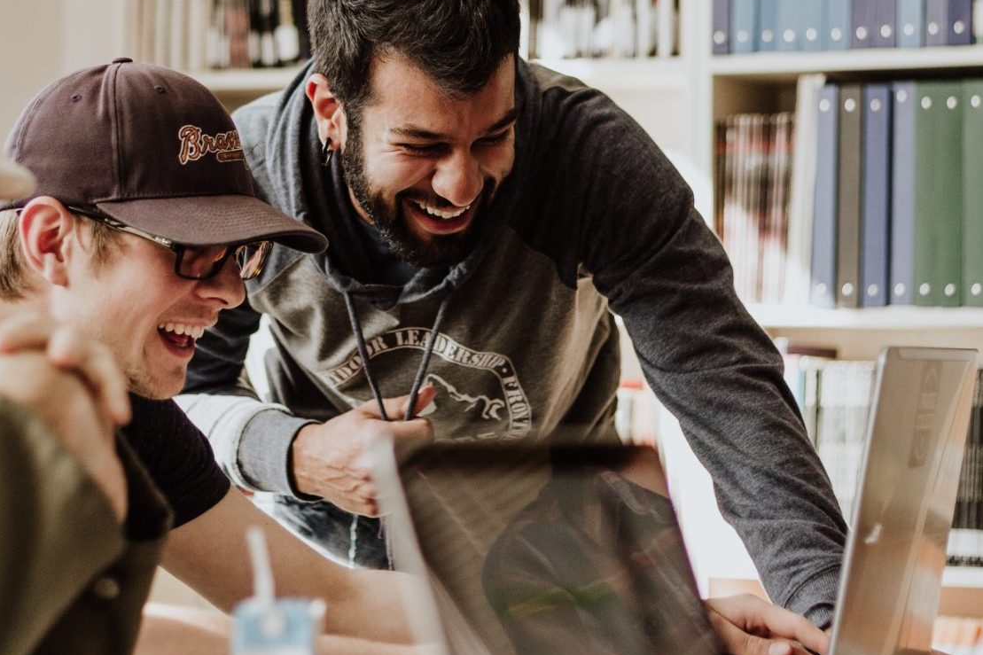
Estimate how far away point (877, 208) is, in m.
2.693
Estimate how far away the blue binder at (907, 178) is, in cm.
268.2
